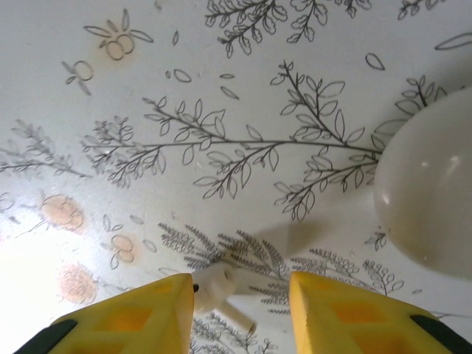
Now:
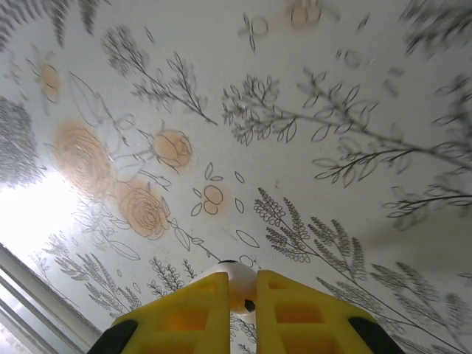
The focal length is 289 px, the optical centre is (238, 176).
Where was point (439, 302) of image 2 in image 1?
[360, 271]
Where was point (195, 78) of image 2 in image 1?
[49, 139]
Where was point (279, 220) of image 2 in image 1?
[191, 247]
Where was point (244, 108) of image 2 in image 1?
[108, 153]
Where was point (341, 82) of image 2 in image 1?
[182, 101]
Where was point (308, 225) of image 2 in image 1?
[219, 242]
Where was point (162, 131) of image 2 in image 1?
[45, 199]
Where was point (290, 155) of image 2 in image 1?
[172, 185]
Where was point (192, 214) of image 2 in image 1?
[113, 267]
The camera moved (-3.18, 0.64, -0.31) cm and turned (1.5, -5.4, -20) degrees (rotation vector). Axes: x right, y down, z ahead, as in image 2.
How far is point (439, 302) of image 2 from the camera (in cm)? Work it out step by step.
Same point in image 1: (360, 271)
Lens distortion: small
Corrected for the turn = (360, 271) rotated by (-1.5, 5.4, 20) degrees = (350, 326)
Disparity in x = 350 - 439 = -89 px
Pixels from centre = 350 - 238 = 112 px
Depth = (focal length * move right - pixels from centre * move ahead) / disparity = (289 * (-3.18) - 112 * (-0.31)) / (-89) = (-919.02 - (-34.72)) / (-89) = -884.3 / (-89) = 9.9 cm
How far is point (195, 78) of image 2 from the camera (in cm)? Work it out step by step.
Same point in image 1: (49, 139)
Lens distortion: small
Corrected for the turn = (49, 139) rotated by (-1.5, 5.4, 20) degrees = (107, 94)
Disparity in x = 107 - 195 = -88 px
Pixels from centre = 107 - 238 = -131 px
Depth = (focal length * move right - pixels from centre * move ahead) / disparity = (289 * (-3.18) - (-131) * (-0.31)) / (-88) = (-919.02 - 40.61) / (-88) = -959.63 / (-88) = 10.9 cm
